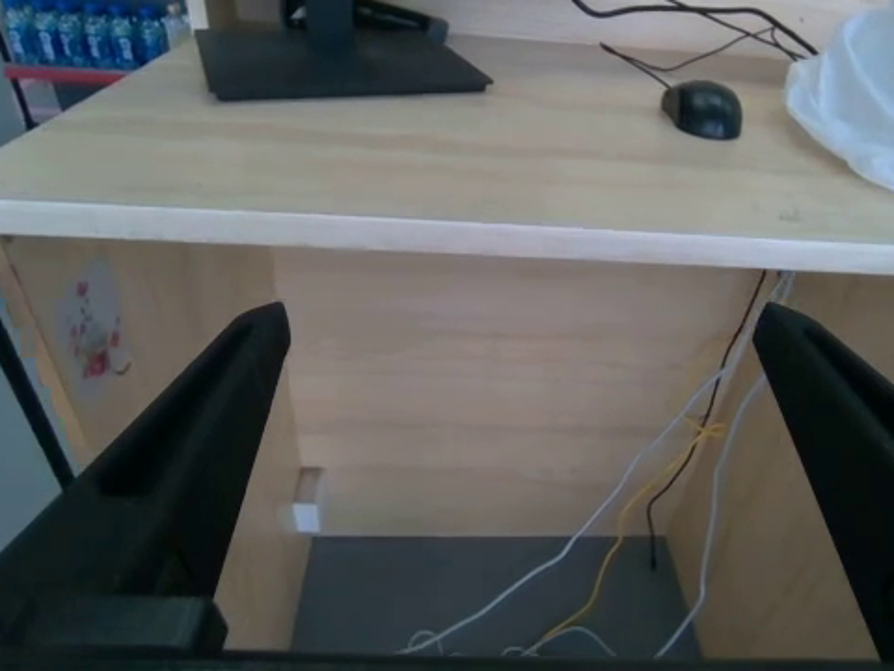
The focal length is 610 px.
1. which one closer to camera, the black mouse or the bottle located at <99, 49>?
The black mouse.
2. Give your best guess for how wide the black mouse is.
0.060 m.
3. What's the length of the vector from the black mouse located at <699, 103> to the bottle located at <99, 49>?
1.681 m.
